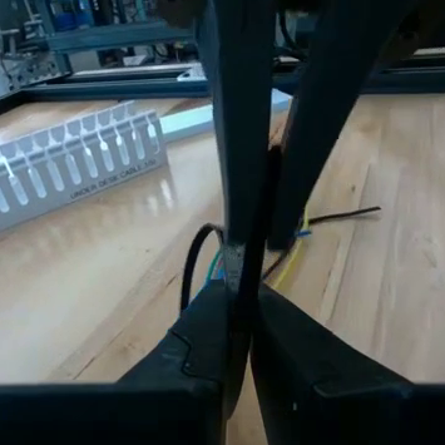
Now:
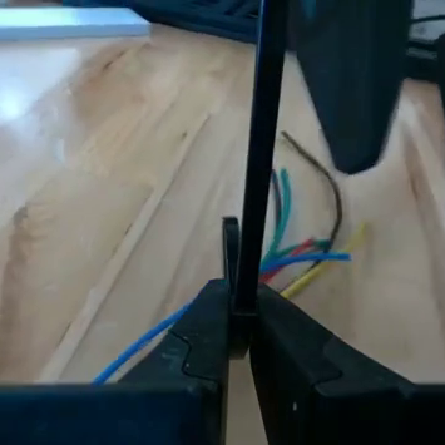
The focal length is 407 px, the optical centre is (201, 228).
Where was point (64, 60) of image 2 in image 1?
hidden
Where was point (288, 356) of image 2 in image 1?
on the gripper
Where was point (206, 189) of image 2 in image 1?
[387, 231]
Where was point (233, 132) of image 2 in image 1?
[398, 178]
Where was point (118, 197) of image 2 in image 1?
[315, 246]
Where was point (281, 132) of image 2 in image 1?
[444, 170]
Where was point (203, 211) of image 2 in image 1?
[391, 249]
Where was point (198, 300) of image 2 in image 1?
on the gripper
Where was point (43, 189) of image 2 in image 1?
hidden
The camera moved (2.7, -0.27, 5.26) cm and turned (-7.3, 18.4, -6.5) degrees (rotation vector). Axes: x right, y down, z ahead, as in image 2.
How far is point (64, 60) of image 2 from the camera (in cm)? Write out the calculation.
Same point in image 1: hidden, so can't triangulate
Estimated depth: about 29.9 cm
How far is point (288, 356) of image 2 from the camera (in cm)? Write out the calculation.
Same point in image 1: it moves with the camera, so can't triangulate
Estimated depth: about 6.7 cm
